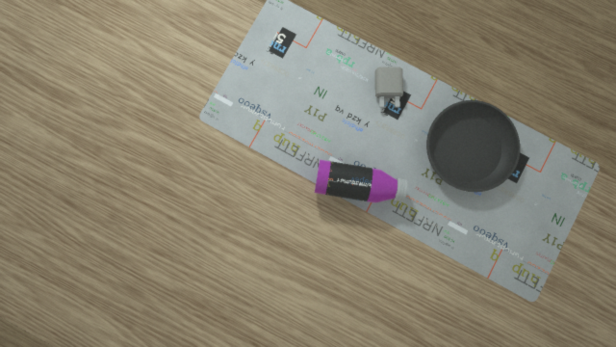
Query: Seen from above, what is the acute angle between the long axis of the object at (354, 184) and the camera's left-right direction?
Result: roughly 10°
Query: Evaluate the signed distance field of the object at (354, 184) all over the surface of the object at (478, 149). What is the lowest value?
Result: roughly 0.041 meters
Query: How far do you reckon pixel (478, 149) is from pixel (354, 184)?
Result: roughly 0.195 meters
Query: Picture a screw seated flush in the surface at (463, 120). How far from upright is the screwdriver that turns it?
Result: roughly 0°
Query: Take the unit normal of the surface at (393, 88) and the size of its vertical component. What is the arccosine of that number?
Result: roughly 3°
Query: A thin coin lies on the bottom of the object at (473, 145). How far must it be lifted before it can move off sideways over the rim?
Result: roughly 0.021 meters
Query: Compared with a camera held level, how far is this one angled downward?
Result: roughly 84°
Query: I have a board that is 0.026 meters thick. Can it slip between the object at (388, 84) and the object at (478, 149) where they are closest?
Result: yep
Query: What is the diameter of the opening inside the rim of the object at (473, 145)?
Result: roughly 0.122 meters
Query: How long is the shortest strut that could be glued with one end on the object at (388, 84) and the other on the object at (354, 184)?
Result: roughly 0.090 meters
